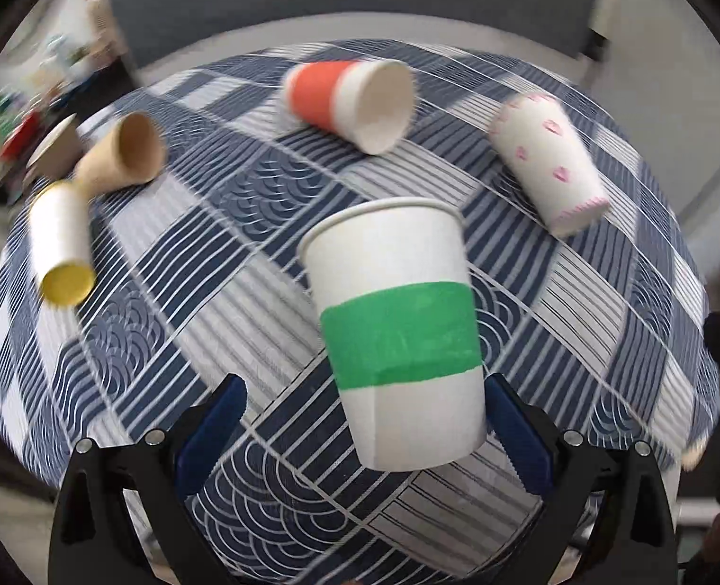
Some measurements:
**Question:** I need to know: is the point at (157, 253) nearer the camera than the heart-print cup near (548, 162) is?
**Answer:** No.

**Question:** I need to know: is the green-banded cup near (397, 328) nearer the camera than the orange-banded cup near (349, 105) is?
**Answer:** Yes.

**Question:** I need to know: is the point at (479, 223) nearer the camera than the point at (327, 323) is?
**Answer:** No.

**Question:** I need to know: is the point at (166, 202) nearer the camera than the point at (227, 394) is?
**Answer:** No.

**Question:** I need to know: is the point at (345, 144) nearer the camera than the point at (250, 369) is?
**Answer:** No.

